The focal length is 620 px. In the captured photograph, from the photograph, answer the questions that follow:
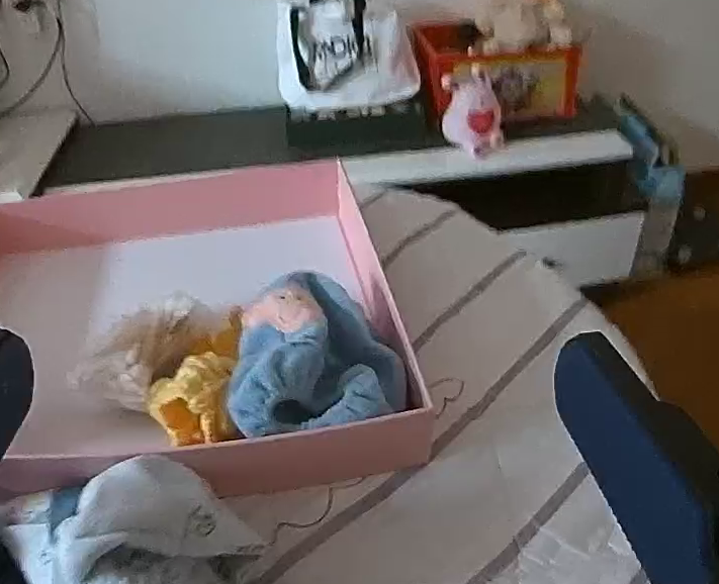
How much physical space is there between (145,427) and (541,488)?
205 millimetres

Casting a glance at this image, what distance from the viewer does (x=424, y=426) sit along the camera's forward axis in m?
0.28

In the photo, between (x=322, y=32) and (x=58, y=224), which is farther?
(x=322, y=32)

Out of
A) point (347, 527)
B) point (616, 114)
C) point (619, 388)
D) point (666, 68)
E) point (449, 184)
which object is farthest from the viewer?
point (666, 68)

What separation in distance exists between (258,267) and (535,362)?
195 mm

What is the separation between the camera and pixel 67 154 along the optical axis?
1.21 meters

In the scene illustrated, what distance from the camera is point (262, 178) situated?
442 millimetres

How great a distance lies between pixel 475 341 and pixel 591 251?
100.7 centimetres

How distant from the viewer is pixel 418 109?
1218 millimetres

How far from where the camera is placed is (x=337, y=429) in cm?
26.9

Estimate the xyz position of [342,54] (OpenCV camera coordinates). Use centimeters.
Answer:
(-2.9, -46.6, 116.5)

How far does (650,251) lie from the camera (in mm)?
1373

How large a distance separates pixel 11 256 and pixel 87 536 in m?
0.33

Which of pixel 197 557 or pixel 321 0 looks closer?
pixel 197 557

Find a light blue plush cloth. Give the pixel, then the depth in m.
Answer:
(308,368), 0.285 m

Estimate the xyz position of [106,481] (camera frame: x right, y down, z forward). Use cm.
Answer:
(-8.5, 7.0, 20.0)

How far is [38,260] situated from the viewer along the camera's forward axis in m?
0.43

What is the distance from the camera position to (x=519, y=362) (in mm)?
352

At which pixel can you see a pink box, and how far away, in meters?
(297, 463), 0.279 meters
